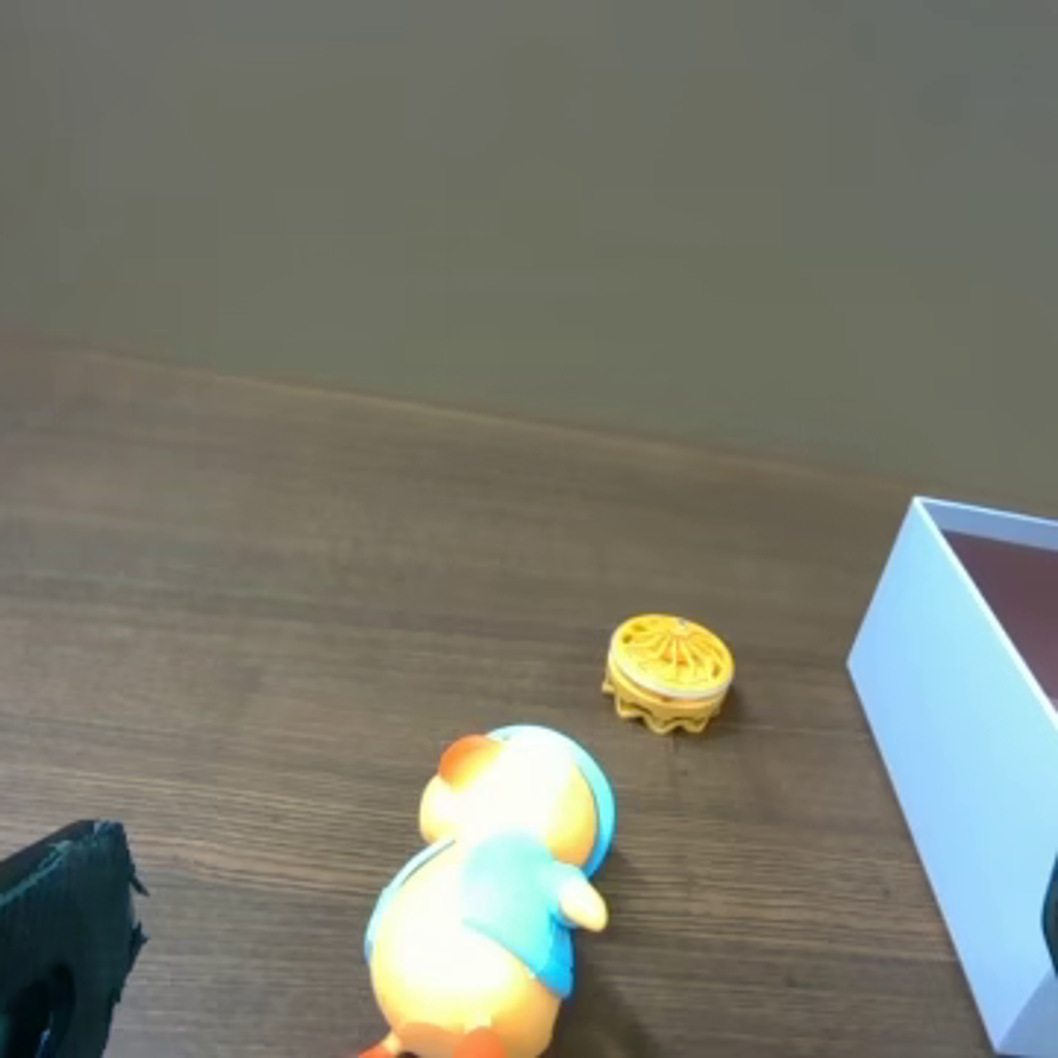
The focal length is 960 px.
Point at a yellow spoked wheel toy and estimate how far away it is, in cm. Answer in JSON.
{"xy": [668, 659], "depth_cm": 38.4}
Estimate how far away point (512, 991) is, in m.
0.23
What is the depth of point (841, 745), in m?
0.40
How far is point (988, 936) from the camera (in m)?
0.29
